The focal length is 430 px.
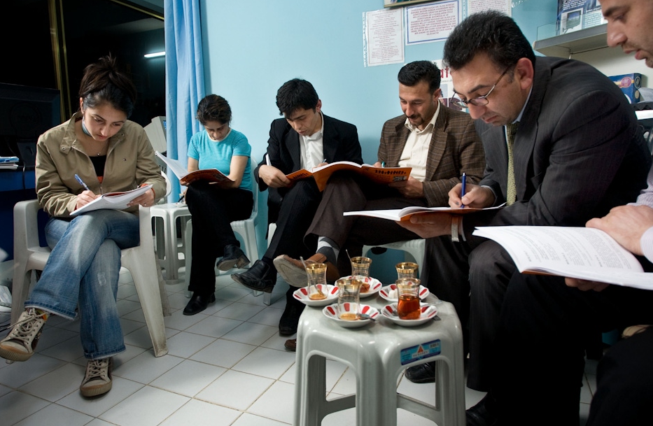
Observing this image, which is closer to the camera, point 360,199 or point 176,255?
point 360,199

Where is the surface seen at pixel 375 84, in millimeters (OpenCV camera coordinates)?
(280, -736, 2434)

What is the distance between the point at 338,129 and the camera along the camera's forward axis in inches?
88.0

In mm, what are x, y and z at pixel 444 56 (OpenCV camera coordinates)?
(341, -455, 1236)

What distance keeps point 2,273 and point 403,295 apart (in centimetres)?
235

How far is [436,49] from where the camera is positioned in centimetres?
228

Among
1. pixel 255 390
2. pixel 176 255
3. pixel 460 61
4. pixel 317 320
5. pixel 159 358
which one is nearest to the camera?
pixel 317 320

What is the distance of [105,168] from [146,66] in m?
3.21

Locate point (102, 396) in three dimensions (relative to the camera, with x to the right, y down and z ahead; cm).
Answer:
(-75, 62, 144)

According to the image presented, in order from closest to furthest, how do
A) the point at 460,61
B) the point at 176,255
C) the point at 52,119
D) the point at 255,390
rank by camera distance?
1. the point at 460,61
2. the point at 255,390
3. the point at 52,119
4. the point at 176,255

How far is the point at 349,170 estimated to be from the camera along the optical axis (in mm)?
1719

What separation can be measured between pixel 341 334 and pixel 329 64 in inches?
77.2

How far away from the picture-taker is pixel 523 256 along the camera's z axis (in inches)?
29.7

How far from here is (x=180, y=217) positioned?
3.84 meters

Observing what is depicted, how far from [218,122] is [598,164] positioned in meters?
1.89

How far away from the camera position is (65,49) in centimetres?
378

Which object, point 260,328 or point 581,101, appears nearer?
point 581,101

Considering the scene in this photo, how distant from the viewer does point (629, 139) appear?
3.47 feet

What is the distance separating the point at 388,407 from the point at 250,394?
711 millimetres

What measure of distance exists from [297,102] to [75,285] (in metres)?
1.21

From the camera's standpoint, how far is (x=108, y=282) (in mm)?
1550

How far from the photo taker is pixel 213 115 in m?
2.36

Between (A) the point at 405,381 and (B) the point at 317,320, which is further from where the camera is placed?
(A) the point at 405,381
